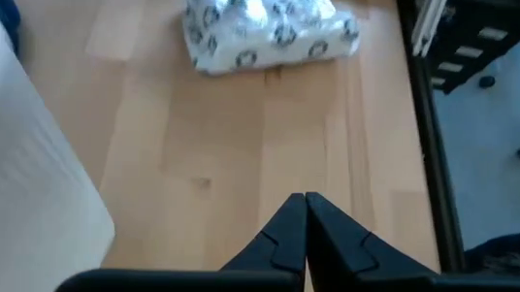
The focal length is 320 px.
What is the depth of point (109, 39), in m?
0.319
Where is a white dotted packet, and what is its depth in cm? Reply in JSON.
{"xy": [272, 24], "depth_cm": 30.9}
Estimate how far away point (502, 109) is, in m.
1.477
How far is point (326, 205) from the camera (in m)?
0.093
